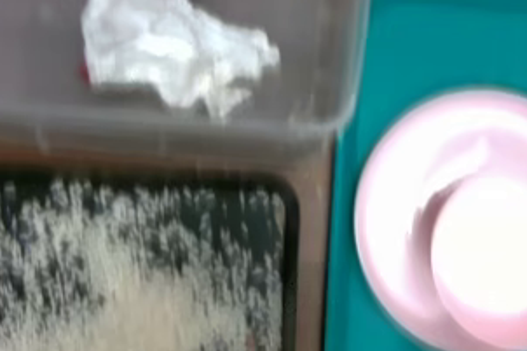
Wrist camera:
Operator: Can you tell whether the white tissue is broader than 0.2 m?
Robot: No
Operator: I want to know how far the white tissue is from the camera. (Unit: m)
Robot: 0.364 m
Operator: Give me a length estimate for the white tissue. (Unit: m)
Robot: 0.120 m
